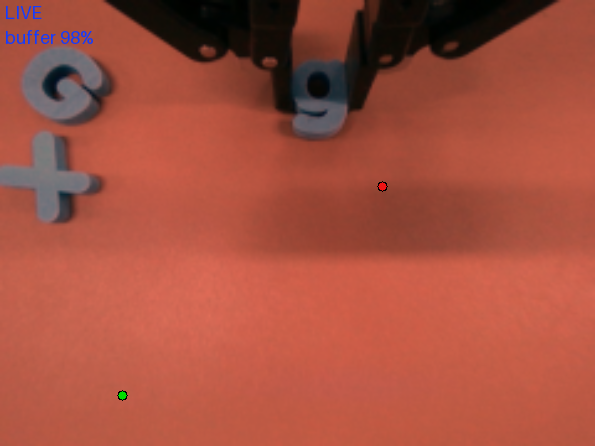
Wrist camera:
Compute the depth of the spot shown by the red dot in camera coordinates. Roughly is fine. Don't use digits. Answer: sixteen centimetres
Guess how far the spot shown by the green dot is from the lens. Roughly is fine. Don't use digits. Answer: fourteen centimetres
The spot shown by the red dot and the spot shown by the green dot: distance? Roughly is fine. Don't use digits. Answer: fourteen centimetres
